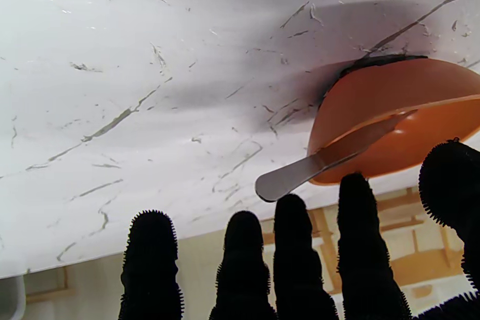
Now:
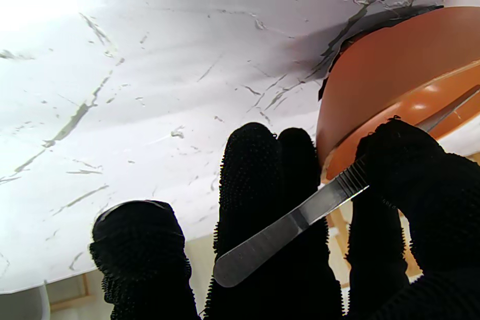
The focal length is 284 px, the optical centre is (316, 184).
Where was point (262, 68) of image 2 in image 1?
[280, 93]
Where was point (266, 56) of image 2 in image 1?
[285, 84]
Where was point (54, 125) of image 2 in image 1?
[97, 124]
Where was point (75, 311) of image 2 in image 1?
[52, 305]
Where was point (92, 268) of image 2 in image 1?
[80, 260]
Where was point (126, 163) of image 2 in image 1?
[145, 161]
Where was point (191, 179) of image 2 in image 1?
[197, 180]
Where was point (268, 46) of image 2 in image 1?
[288, 76]
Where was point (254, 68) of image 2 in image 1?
[274, 92]
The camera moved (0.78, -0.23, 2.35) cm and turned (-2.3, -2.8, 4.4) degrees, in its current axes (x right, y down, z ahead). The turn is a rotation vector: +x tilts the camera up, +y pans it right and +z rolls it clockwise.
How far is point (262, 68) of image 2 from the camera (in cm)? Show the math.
Same point in image 1: (280, 93)
Lens distortion: small
Without the rotation = (280, 93) rotated by (2.3, 2.8, -4.4) degrees = (286, 83)
Shift in x = 286 - 262 = 24 px
Pixels from centre = 286 - 316 = -30 px
Depth = (focal length * move right - pixels from centre * move ahead) / shift = (284 * 0.78 - (-30) * 2.35) / 24 = (221.52 - (-70.5)) / 24 = 292.02 / 24 = 12.2 cm
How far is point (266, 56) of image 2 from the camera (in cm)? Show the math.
Same point in image 1: (285, 84)
Lens distortion: small
Without the rotation = (285, 84) rotated by (2.3, 2.8, -4.4) degrees = (291, 74)
Shift in x = 291 - 266 = 25 px
Pixels from centre = 291 - 316 = -25 px
Depth = (focal length * move right - pixels from centre * move ahead) / shift = (284 * 0.78 - (-25) * 2.35) / 25 = (221.52 - (-58.75)) / 25 = 280.27 / 25 = 11.2 cm
